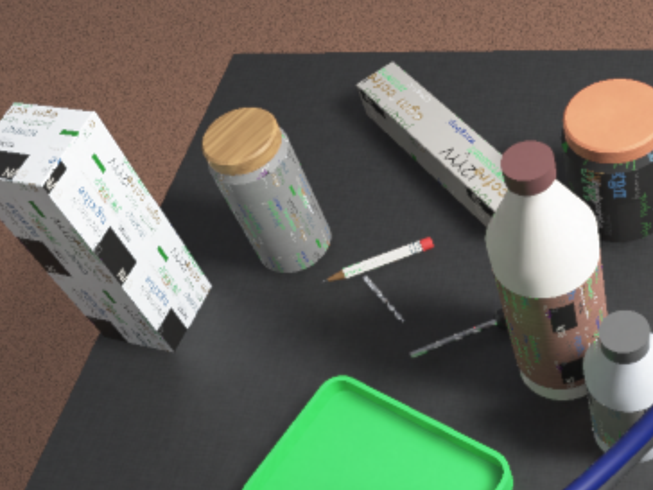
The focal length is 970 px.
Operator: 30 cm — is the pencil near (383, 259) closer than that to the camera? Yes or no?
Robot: no
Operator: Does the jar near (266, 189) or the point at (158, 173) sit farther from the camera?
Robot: the point at (158, 173)
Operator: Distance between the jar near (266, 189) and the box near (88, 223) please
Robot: 12.8 cm
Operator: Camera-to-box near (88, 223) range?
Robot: 69.3 cm
